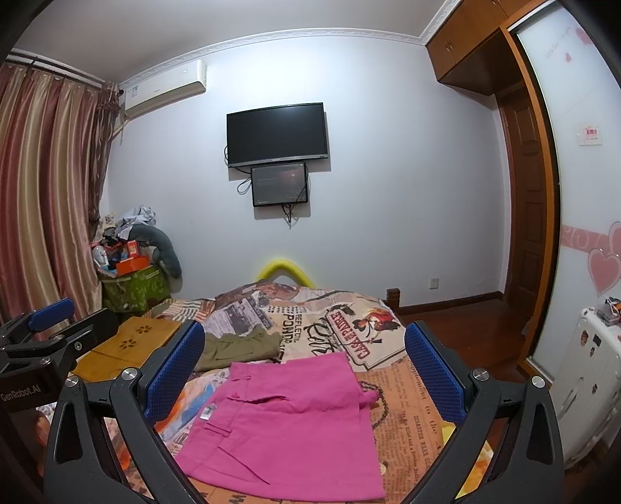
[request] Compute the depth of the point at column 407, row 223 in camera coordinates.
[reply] About 173 cm
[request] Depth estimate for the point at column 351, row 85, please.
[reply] About 150 cm
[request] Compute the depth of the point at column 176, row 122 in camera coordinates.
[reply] About 160 cm
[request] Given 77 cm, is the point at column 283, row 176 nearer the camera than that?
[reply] No
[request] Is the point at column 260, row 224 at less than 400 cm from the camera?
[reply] Yes
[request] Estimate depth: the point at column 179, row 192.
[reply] About 172 cm
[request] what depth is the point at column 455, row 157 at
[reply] About 159 cm
